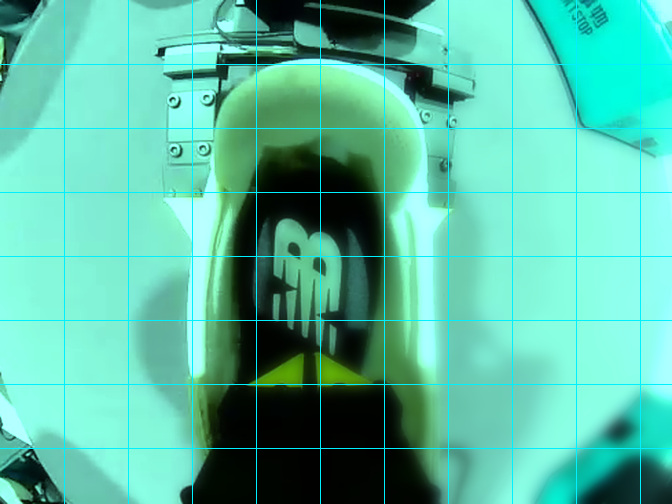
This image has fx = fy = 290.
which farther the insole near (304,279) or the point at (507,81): The point at (507,81).
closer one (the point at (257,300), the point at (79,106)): The point at (257,300).
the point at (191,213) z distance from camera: 10.4 cm.
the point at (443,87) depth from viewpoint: 9.8 cm.
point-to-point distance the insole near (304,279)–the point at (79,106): 22.5 cm.
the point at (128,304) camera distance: 14.9 cm.
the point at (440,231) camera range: 17.1 cm.
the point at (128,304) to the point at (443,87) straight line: 20.8 cm.
